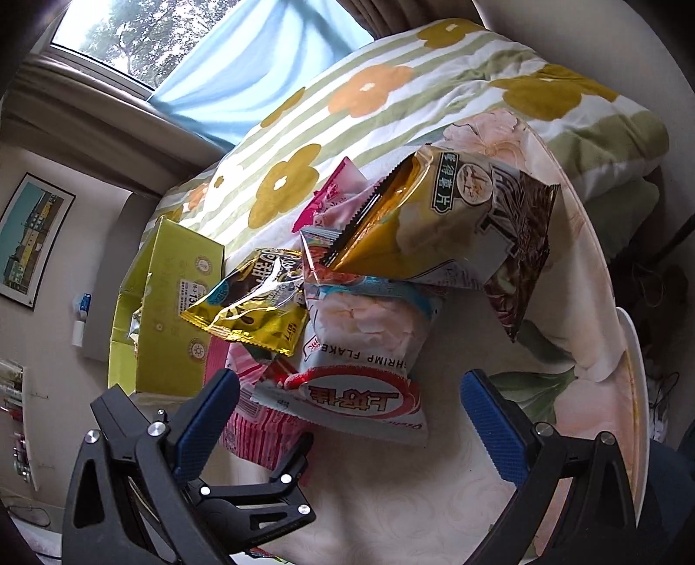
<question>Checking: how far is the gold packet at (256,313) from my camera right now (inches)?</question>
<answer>About 6.4 in.</answer>
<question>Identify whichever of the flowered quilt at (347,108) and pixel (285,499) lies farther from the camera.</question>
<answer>The flowered quilt at (347,108).</answer>
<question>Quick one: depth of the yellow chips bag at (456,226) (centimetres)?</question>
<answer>About 11.9 cm.</answer>
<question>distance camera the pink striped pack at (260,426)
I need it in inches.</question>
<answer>About 7.0 in.</answer>
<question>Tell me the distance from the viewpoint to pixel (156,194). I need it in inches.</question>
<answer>About 50.4 in.</answer>
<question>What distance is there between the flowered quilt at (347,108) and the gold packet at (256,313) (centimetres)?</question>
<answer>About 72.2 cm.</answer>
